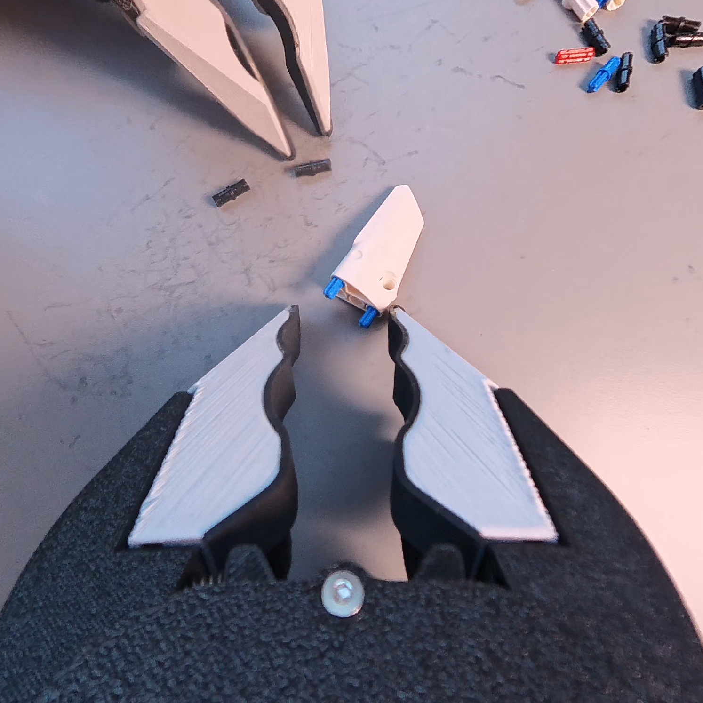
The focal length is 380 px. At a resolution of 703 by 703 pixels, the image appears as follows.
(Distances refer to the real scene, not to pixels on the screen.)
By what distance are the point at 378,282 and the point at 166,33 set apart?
0.11m

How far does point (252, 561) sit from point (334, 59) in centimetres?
20.2

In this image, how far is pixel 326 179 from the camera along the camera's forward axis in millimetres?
166

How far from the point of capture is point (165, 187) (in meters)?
0.17

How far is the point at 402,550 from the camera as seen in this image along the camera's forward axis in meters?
0.14

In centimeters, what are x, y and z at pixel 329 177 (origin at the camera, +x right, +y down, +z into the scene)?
(-1.0, -7.7, 16.6)

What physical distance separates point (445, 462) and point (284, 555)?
0.10 metres

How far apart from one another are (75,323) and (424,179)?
16.1 cm

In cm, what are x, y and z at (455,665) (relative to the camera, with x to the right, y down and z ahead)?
(1.2, 3.7, 4.6)

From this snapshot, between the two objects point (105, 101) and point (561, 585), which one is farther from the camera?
point (105, 101)

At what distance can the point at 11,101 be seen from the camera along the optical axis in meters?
0.17

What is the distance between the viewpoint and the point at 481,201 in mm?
164

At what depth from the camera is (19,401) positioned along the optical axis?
0.15 m

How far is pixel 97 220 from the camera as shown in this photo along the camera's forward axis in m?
0.16

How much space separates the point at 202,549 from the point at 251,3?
0.23 metres

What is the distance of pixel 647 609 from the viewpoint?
55 millimetres

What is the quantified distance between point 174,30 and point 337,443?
154mm

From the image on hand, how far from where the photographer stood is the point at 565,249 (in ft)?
0.53

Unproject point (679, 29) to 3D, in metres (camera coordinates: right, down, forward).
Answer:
(0.145, -0.143, 0.169)
